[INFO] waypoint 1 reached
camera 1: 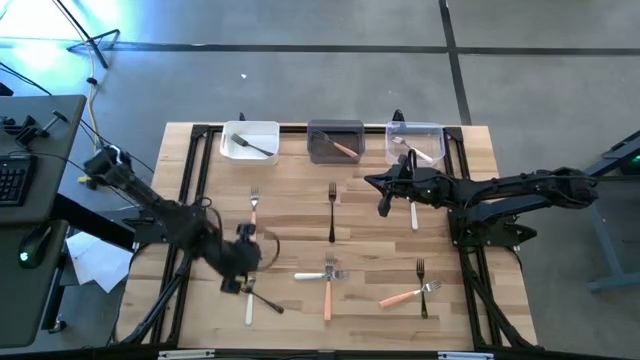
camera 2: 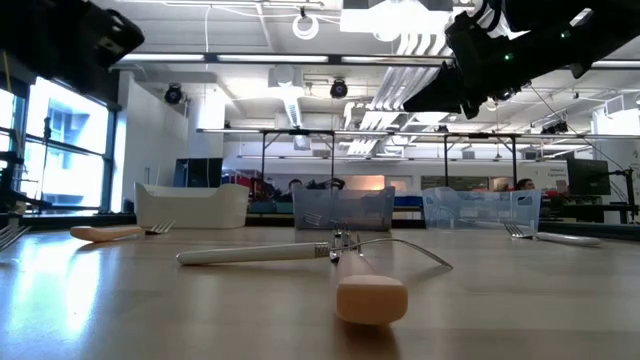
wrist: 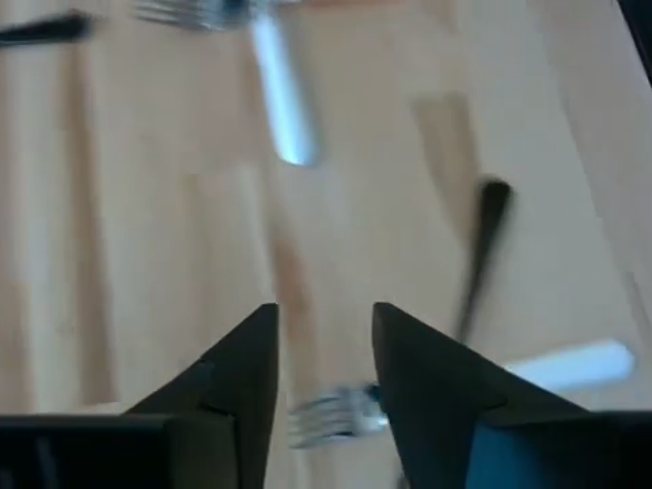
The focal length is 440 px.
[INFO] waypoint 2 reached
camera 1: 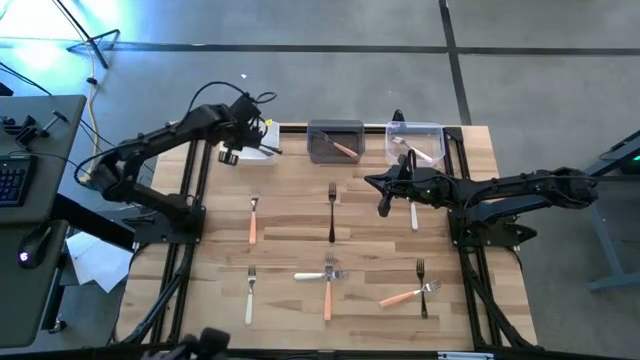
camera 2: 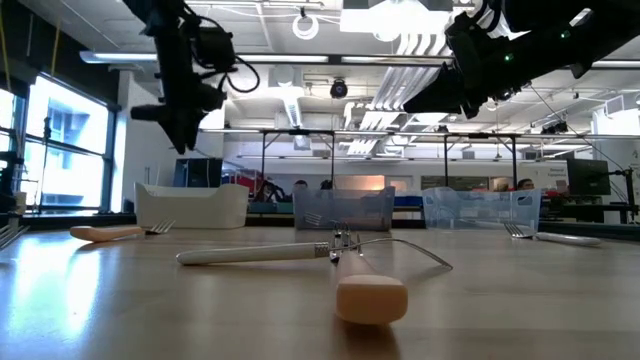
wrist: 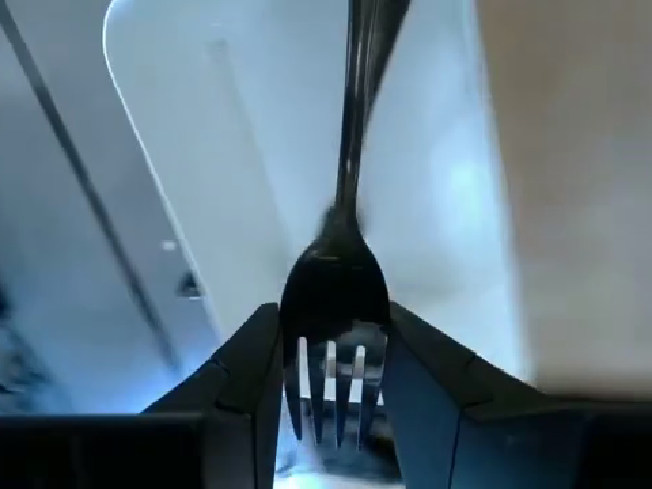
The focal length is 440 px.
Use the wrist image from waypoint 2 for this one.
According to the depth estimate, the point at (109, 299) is 72.2 inches from the camera.
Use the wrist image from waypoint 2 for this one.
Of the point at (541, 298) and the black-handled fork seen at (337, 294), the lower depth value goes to the black-handled fork seen at (337, 294).
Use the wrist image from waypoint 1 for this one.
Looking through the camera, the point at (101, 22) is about 10.1 inches away.
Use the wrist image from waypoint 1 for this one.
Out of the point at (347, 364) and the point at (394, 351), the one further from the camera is the point at (347, 364).
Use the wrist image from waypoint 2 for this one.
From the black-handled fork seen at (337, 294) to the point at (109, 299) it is 78.4 inches.
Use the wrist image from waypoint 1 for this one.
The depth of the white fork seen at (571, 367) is 9.0 inches.
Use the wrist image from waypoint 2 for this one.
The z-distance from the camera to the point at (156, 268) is 63.9 inches.
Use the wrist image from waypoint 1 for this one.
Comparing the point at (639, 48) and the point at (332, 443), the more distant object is the point at (639, 48).
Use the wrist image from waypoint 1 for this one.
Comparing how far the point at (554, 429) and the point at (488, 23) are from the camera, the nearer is the point at (554, 429).
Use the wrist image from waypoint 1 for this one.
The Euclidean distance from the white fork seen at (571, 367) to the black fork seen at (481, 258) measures 2.7 inches.
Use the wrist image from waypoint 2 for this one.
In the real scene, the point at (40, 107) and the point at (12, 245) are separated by 31.7 inches, point to point.
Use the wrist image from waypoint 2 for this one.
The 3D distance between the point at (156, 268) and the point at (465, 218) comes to 61.7 inches.
